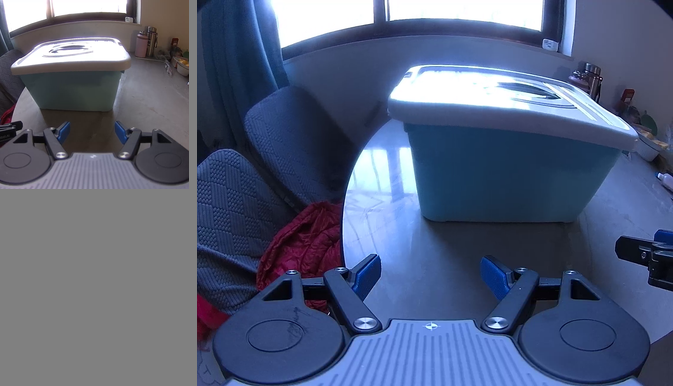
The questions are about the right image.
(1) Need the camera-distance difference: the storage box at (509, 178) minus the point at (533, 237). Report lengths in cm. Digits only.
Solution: -6
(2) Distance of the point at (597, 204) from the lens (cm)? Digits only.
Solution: 36
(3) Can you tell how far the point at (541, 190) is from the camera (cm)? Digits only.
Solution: 28
